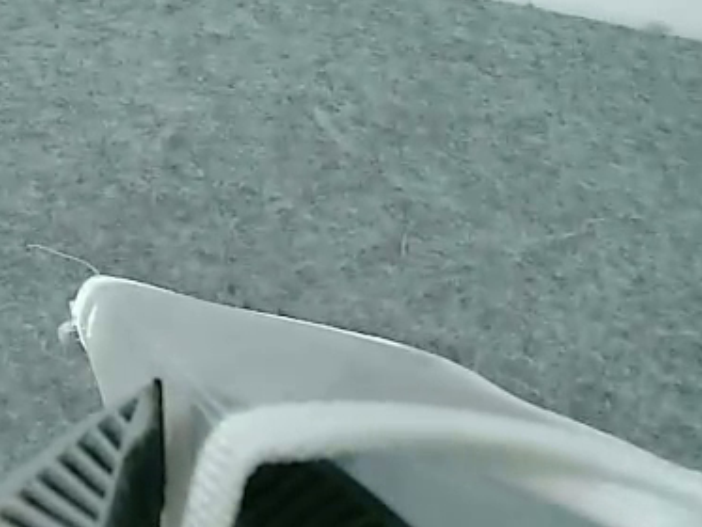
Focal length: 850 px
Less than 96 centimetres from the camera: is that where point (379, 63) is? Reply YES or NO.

YES

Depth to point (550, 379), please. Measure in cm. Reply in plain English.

Point (550, 379) appears at a camera distance of 30.9 centimetres.

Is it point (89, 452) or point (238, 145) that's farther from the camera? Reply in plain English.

Between point (89, 452) and point (238, 145), the greater distance from the camera belongs to point (238, 145).

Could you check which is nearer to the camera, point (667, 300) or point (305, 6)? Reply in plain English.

Point (667, 300) and point (305, 6) differ in depth, and the closer of them is point (667, 300).

